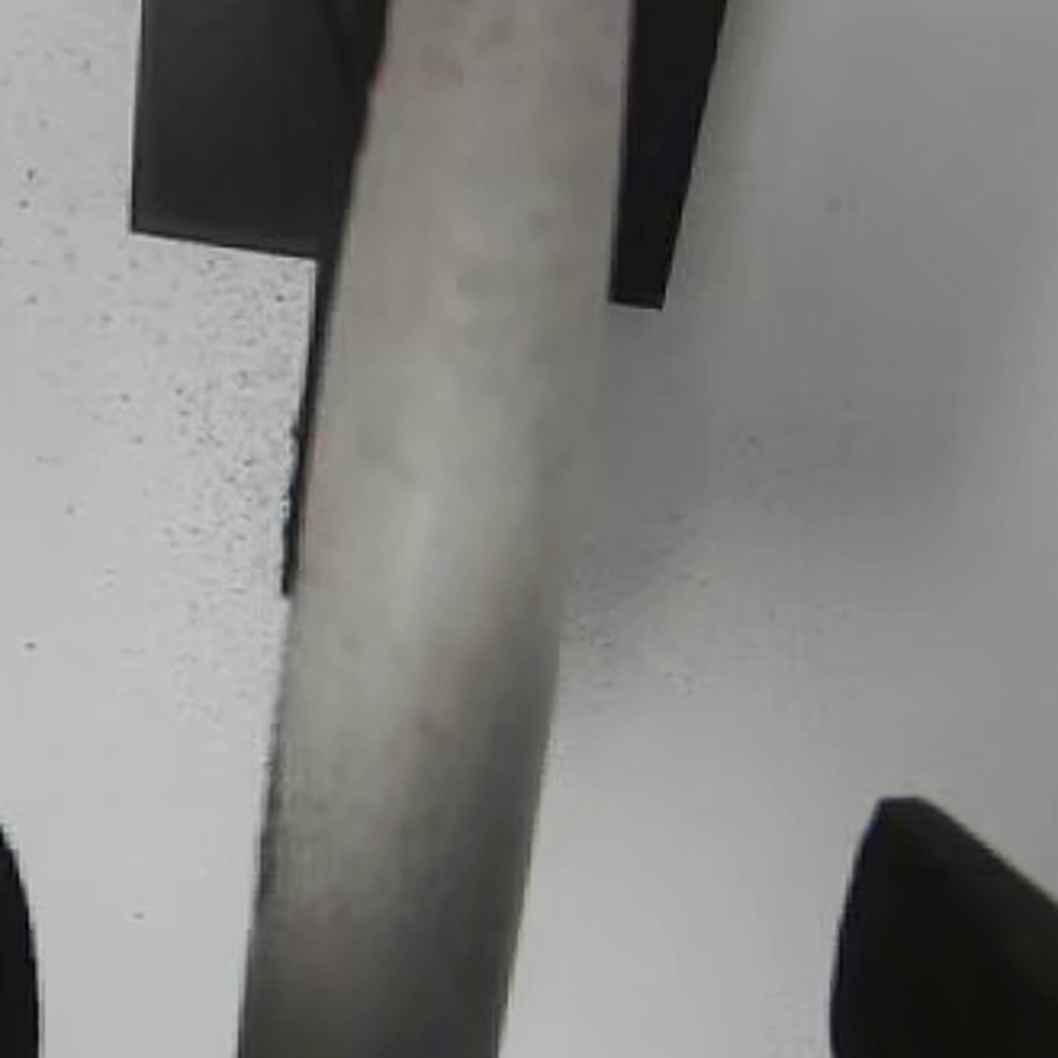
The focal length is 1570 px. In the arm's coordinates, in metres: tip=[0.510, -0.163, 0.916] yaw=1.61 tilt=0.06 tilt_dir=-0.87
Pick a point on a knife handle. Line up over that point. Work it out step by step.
Knife handle: at (410, 641)
Going straight down, the gripper lands at: (448, 944)
Gap right in the image ≈ -0.003 m
Gap up in the image ≈ 0.031 m
Image right, in the arm's axes = (cos(yaw), sin(yaw)) = (cos(1.61), sin(1.61)) = (-0.039, 0.999)
Image up, in the arm's axes = (-sin(yaw), cos(yaw)) = (-0.999, -0.039)
Move = gap right × image right + gap up × image up = -0.003 × (-0.039, 0.999) + 0.031 × (-0.999, -0.039) = (-0.031, -0.004) m
New position = tip + move = (0.510, -0.163) + (-0.031, -0.004) = (0.479, -0.167) m
Distance to move = √((-0.031)² + (-0.004)²) = 0.031 m
Lined up before moving (within 0.02 m)? 0.031 ≥ 0.02, so no
